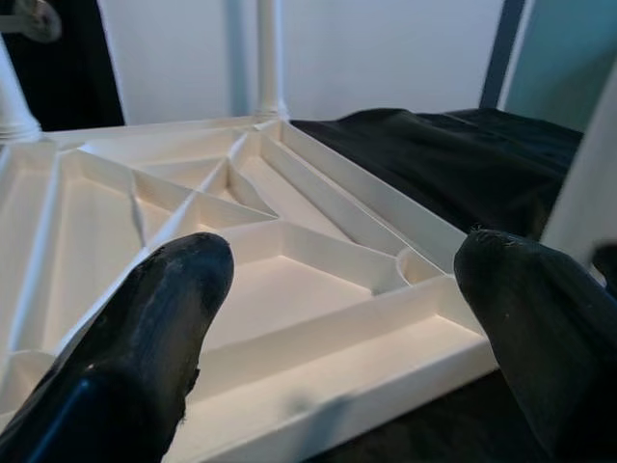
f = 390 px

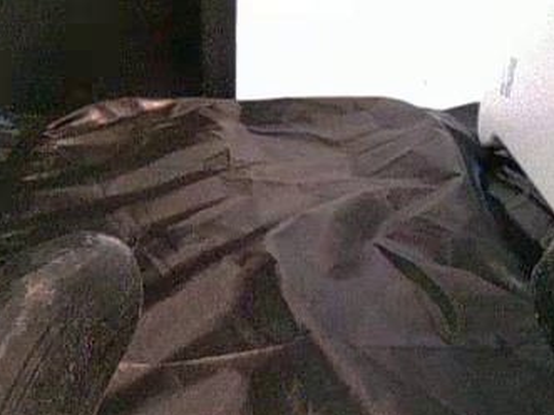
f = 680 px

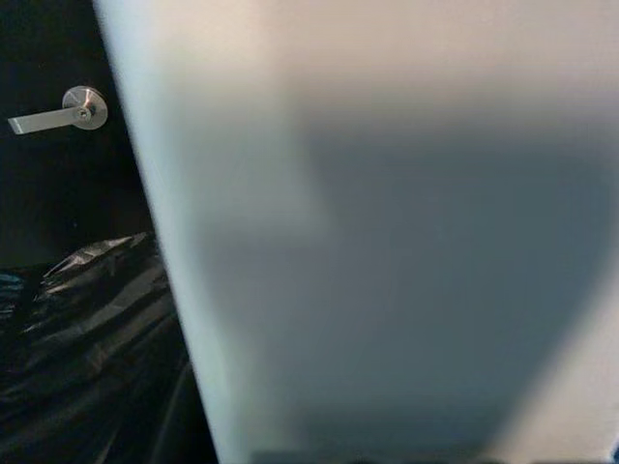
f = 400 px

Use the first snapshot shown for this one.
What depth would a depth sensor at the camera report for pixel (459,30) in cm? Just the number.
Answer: 84.3
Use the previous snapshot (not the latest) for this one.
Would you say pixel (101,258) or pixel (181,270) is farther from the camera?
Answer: pixel (181,270)
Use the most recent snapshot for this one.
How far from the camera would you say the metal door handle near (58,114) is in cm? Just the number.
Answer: 55.6
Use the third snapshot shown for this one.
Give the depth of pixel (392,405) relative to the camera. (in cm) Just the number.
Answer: 5.2
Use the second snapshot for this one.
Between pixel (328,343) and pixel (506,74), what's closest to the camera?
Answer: pixel (328,343)
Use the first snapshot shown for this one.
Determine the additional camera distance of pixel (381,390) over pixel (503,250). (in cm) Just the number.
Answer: 10.2
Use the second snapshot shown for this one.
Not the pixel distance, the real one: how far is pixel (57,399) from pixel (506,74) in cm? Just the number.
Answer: 49.4
